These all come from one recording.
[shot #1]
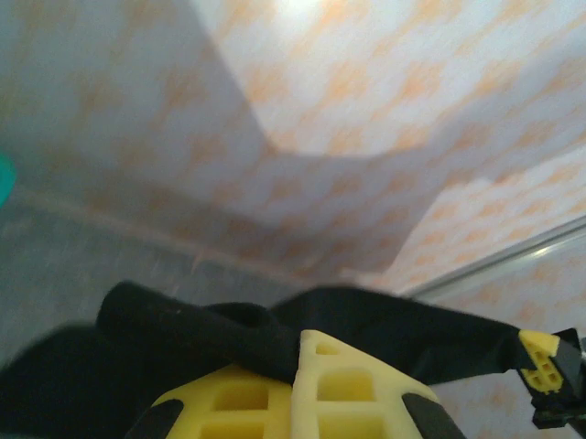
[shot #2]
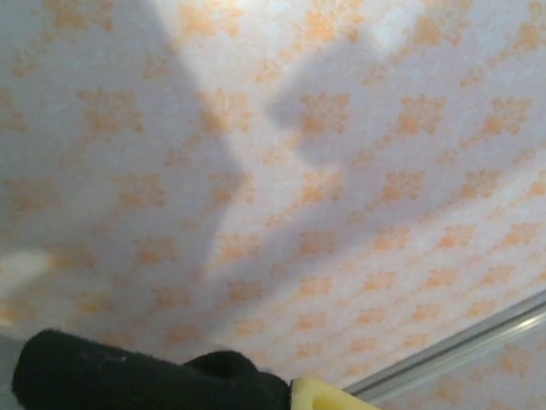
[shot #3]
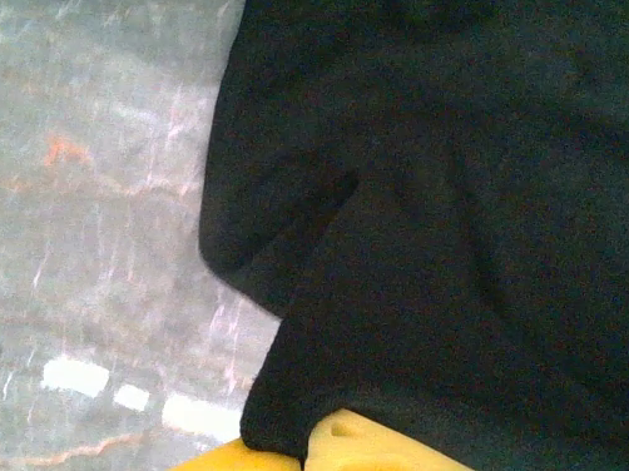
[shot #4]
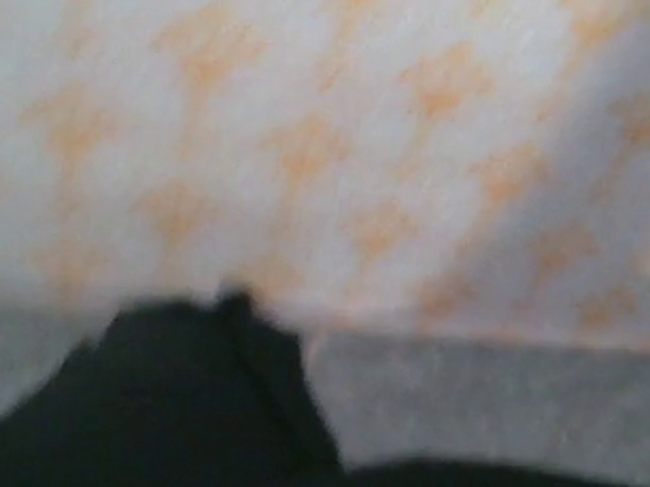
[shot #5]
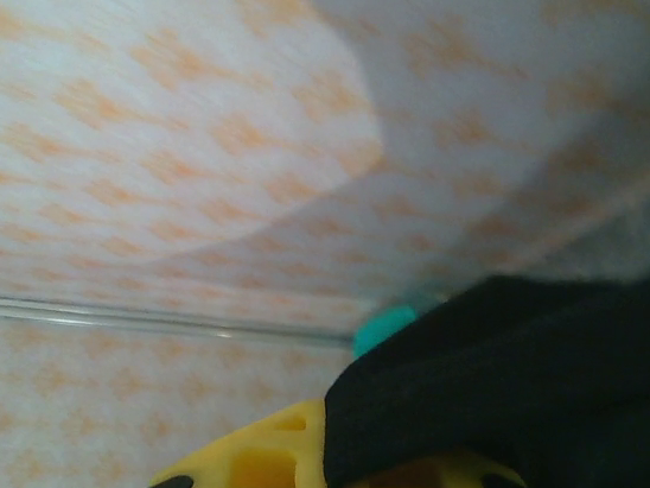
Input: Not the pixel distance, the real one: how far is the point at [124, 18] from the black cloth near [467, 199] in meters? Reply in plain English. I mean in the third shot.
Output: The direct distance between the point at [124, 18] and the black cloth near [467, 199] works out to 0.166 m.
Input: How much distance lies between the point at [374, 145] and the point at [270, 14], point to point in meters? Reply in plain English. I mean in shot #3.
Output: Measured in 3D, the distance from the point at [374, 145] to the point at [270, 14] is 0.069 m.
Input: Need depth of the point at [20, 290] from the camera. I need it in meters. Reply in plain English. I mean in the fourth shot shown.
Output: The point at [20, 290] is at a depth of 0.581 m.
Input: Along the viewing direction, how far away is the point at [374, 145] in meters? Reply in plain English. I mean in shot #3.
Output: The image puts the point at [374, 145] at a depth of 0.218 m.
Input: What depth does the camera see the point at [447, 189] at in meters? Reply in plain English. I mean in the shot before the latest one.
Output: The camera is separated from the point at [447, 189] by 0.568 m.
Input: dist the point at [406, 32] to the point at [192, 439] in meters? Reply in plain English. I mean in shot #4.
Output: The vector from the point at [406, 32] to the point at [192, 439] has a length of 0.275 m.
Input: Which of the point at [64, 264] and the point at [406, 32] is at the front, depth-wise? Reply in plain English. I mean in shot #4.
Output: When the point at [64, 264] and the point at [406, 32] are compared by distance to the camera, the closer is the point at [406, 32].
